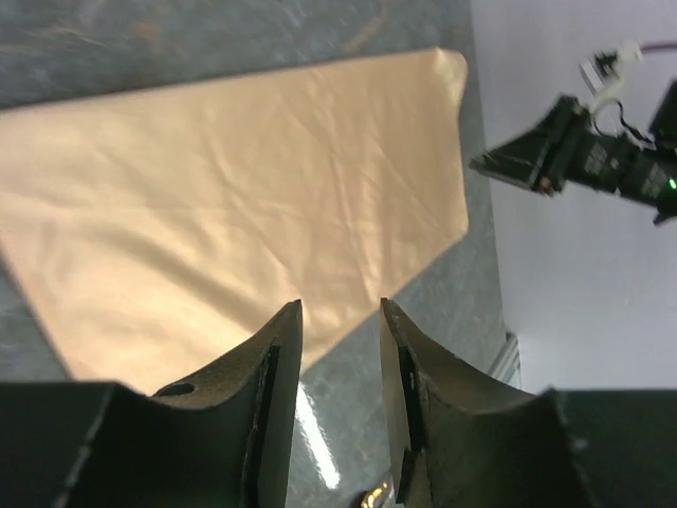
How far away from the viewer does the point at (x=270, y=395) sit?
0.081 meters
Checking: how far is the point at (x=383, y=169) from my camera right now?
0.438 meters
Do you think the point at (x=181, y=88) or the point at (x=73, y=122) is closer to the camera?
the point at (x=73, y=122)
